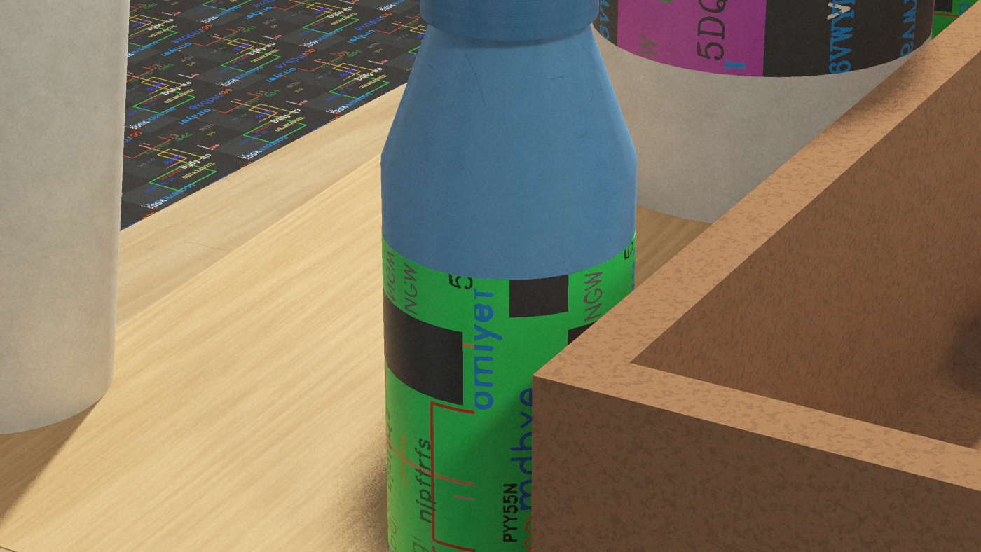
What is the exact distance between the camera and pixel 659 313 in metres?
0.408

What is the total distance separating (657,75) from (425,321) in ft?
0.685

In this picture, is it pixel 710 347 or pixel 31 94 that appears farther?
pixel 31 94

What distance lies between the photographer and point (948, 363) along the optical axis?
1.801 ft

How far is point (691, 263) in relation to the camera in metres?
0.426

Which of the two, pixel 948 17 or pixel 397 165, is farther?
pixel 948 17

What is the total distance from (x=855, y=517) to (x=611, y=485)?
0.041 meters

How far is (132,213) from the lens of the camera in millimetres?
2468

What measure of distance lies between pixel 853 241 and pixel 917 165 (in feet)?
0.111

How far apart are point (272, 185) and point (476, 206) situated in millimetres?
245

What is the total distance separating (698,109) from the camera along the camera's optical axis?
2.015 ft

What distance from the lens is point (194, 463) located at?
0.515 m

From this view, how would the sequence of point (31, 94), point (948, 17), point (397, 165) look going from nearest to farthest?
point (397, 165) < point (31, 94) < point (948, 17)

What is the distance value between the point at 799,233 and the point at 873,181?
36 millimetres

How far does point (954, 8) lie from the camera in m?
0.678

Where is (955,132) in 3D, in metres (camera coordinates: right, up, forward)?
(0.097, 0.030, 0.518)

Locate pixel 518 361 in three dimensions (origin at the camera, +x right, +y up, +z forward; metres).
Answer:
(0.005, -0.014, 0.421)

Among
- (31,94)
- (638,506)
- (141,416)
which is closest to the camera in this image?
(638,506)

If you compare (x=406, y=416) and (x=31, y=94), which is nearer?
(x=406, y=416)

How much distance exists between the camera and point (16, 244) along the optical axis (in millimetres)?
505

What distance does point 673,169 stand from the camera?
2.049 feet

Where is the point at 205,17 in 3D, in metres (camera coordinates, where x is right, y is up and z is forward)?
(-0.342, 0.311, 2.997)

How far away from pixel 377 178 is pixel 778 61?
113 mm
